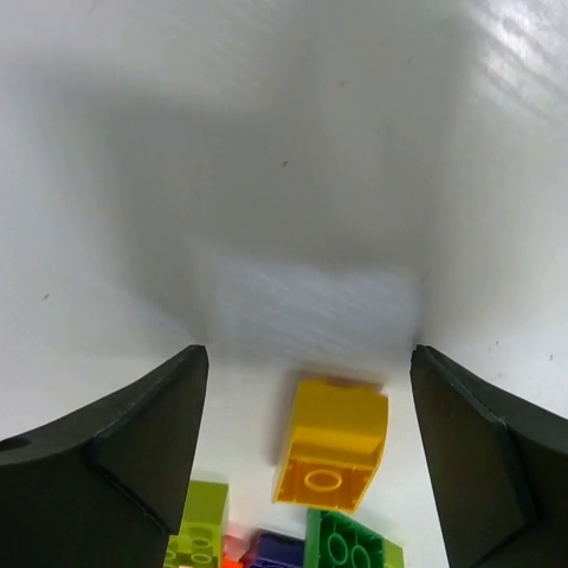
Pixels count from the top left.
From the camera's viewpoint, is the lime brick located at x=199, y=521 to the left of the gripper? Answer: Yes
Horizontal direction for moving the lime brick located at x=199, y=521 to the yellow brick located at x=331, y=444? (left/right) Answer: Right
